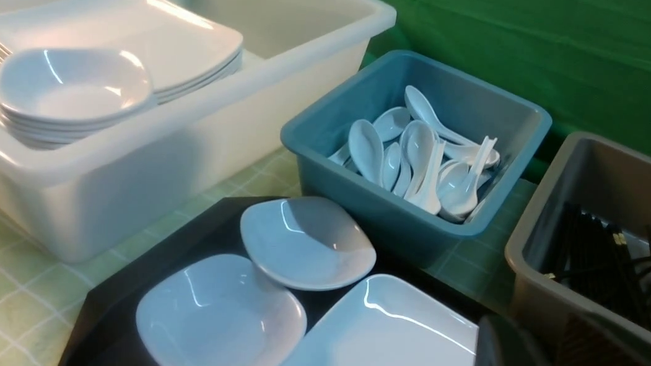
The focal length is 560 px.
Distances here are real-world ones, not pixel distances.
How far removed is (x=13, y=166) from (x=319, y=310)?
0.272m

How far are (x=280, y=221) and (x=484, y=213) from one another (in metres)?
0.199

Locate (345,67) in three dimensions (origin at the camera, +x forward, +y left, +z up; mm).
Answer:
(665, -24, 136)

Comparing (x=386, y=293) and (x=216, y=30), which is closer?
(x=386, y=293)

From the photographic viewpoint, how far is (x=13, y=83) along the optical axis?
474 mm

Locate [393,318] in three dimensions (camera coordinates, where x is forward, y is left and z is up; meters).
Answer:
(0.513, -0.062, -0.125)

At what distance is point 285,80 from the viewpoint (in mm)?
583

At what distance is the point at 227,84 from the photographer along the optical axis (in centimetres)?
51.3

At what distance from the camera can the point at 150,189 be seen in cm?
53.1

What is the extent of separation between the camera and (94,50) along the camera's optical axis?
507mm

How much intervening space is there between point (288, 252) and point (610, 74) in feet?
1.280

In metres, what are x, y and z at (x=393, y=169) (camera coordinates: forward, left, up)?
(0.655, -0.079, 0.016)

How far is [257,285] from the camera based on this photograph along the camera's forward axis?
1.695 ft

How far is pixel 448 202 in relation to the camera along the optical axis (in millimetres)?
621

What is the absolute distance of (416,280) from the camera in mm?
548

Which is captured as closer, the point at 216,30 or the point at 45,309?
the point at 45,309

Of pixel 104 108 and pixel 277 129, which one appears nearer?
pixel 104 108

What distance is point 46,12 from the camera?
0.722m

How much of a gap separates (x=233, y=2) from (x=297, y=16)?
4.70 inches

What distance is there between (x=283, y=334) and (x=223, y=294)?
0.241 feet

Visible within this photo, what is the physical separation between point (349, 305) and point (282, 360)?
8.4 cm
